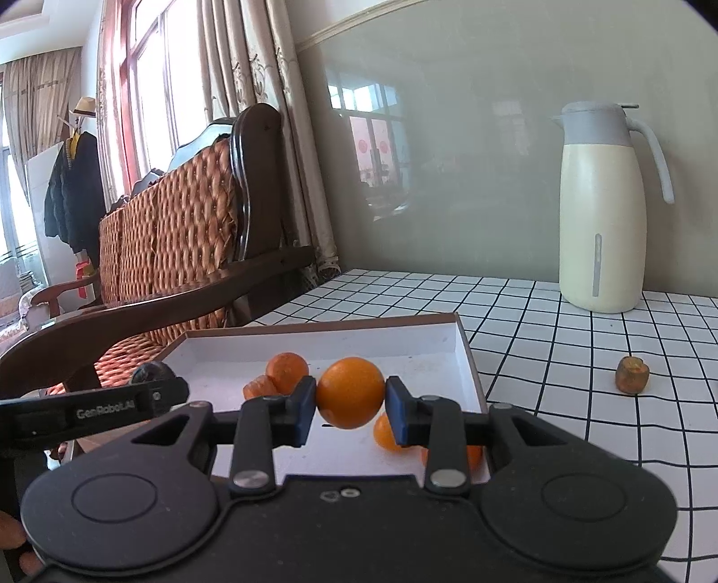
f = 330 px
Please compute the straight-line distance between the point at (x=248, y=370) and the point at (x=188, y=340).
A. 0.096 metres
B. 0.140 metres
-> A. 0.096 metres
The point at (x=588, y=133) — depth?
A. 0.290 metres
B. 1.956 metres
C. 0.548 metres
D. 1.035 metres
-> A. 0.290 metres
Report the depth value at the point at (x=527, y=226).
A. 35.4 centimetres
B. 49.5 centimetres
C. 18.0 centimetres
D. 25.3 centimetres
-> B. 49.5 centimetres
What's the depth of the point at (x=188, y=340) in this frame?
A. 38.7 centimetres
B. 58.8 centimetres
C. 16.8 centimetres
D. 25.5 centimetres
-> A. 38.7 centimetres
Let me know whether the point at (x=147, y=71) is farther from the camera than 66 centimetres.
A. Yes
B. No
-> A. Yes
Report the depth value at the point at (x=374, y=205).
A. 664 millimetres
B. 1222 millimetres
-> A. 664 millimetres
